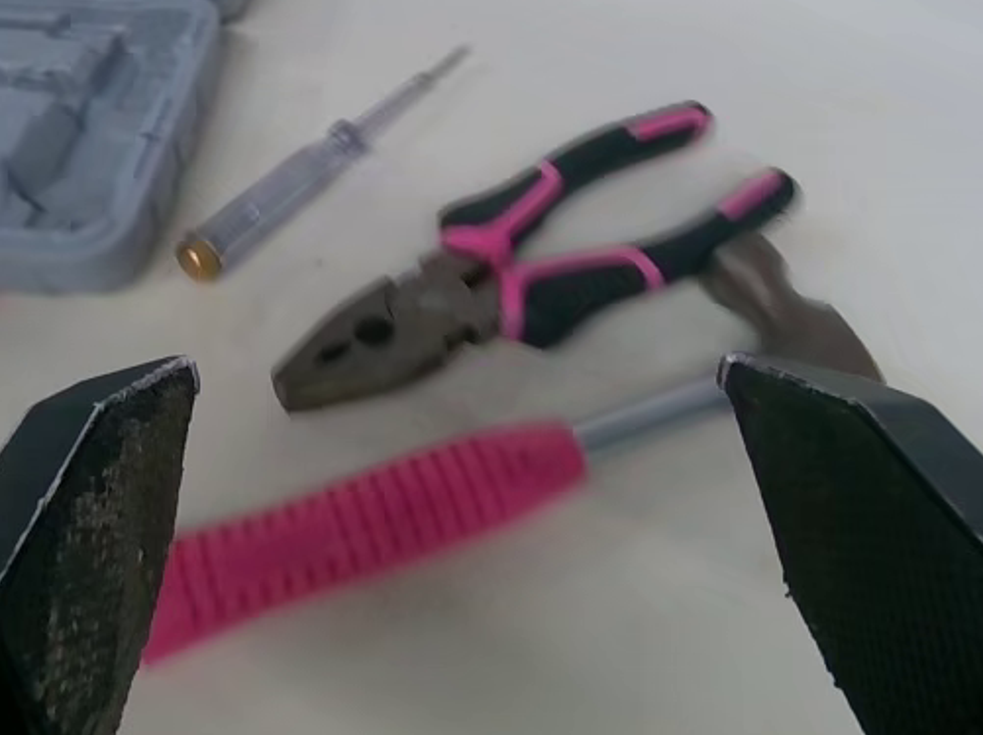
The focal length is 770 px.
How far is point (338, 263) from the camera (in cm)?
21.9
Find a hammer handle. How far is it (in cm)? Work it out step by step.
Location: (367, 534)
Edge pixels: (336, 482), (372, 577)
Size in the image = sqrt((372 - 336)**2 + (577 - 482)**2) = 102 px
Actual size ~ 2.2 cm
Distance from the camera = focal length * actual size / size in the image = 770 * 2.2 / 102 = 16.6 cm
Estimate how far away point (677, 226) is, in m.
0.23
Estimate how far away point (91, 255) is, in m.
0.20
